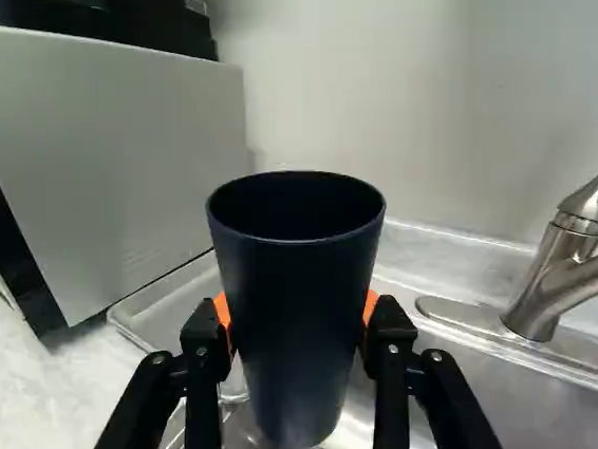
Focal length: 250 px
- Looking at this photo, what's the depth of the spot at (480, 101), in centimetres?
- Approx. 36.4 centimetres.
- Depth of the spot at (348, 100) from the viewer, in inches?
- Approx. 17.5 inches.
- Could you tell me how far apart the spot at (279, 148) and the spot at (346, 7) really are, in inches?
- Approx. 9.7 inches.
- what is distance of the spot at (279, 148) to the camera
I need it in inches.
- Approx. 21.1 inches.
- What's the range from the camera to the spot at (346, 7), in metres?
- Approx. 0.402 metres.
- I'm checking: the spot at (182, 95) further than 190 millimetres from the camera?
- Yes.
